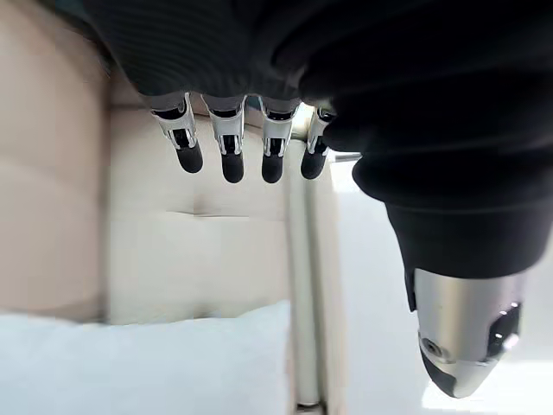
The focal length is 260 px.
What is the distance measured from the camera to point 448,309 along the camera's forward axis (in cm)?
6.8

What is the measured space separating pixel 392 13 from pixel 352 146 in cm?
2.6

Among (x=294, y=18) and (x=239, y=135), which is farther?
(x=239, y=135)

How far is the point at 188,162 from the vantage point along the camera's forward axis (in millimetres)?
171

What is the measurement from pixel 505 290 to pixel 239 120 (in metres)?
0.14

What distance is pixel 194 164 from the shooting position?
0.18 metres

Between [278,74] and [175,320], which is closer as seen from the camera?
[278,74]

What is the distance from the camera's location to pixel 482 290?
6.2 centimetres

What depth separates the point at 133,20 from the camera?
5.9 cm

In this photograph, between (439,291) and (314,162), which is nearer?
(439,291)

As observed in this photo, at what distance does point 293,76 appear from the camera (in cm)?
6.4

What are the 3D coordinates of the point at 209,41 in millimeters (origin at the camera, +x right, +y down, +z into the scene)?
(-17, -41, 61)

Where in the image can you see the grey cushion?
(199, 259)

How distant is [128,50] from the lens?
6.9cm

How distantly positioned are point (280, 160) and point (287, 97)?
97 mm

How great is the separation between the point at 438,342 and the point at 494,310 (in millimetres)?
19

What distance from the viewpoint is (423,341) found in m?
0.08

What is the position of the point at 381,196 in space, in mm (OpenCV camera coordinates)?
(25, -5, 66)
